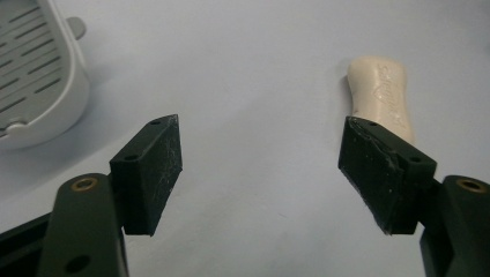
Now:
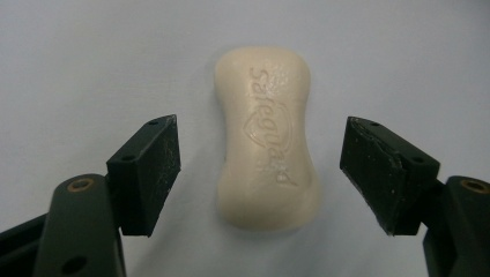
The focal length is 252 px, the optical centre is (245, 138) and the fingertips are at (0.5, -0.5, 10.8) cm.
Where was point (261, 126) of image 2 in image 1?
[383, 93]
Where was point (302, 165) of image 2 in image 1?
[407, 118]
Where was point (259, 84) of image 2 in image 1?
[382, 73]
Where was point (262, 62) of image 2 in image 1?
[384, 62]
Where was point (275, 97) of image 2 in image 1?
[391, 80]
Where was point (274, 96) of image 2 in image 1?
[391, 80]
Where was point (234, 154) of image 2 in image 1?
[364, 106]
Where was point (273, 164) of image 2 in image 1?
[391, 113]
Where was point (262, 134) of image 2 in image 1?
[385, 97]
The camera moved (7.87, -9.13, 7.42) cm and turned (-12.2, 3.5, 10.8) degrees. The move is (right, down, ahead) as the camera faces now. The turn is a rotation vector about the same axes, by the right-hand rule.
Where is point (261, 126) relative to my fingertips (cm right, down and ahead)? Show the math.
Same point in image 1: (383, 93)
Lens distortion: small
With the camera's turn undone = (383, 93) rotated by (12.2, -3.5, -10.8) degrees = (357, 12)
Shift in y = 12 − 126 = -114 px
Pixels from centre = 12 − 138 = -126 px
Depth = (focal length × move down − pixels from centre × move ahead) ÷ shift = (252 × (-9.13) − (-126) × 7.42) ÷ (-114) = (-2300.76 − (-934.92)) ÷ (-114) = -1365.84 ÷ (-114) = 12.0 cm
Right of the camera = (x − centre x) × depth ÷ focal length = (261 − 245) × 12.0 ÷ 252 = 0.8 cm
Down from the camera = (y − centre y) × depth ÷ focal length = (126 − 138) × 12.0 ÷ 252 = -0.6 cm
Offset = (right, down, depth) − fingertips = (0.8, -0.6, 12.0) − (0.5, -0.5, 10.8) = (0.3, -0.1, 1.2) cm
Is that point where the fingertips would close? maybe
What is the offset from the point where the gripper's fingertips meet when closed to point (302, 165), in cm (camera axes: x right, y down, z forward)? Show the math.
Same point in image 1: (407, 118)
Lens distortion: small
With the camera's turn undone = (407, 118) rotated by (12.2, -3.5, -10.8) degrees = (382, 35)
Shift in y = 35 − 165 = -130 px
Pixels from centre = 35 − 138 = -103 px
Depth = (focal length × move down − pixels from centre × move ahead) ÷ shift = (252 × (-9.13) − (-103) × 7.42) ÷ (-130) = (-2300.76 − (-764.26)) ÷ (-130) = -1536.5 ÷ (-130) = 11.8 cm
Right of the camera = (x − centre x) × depth ÷ focal length = (302 − 245) × 11.8 ÷ 252 = 2.7 cm
Down from the camera = (y − centre y) × depth ÷ focal length = (165 − 138) × 11.8 ÷ 252 = 1.3 cm
Offset = (right, down, depth) − fingertips = (2.7, 1.3, 11.8) − (0.5, -0.5, 10.8) = (2.2, 1.8, 1.0) cm
Is that point where the fingertips would close? no
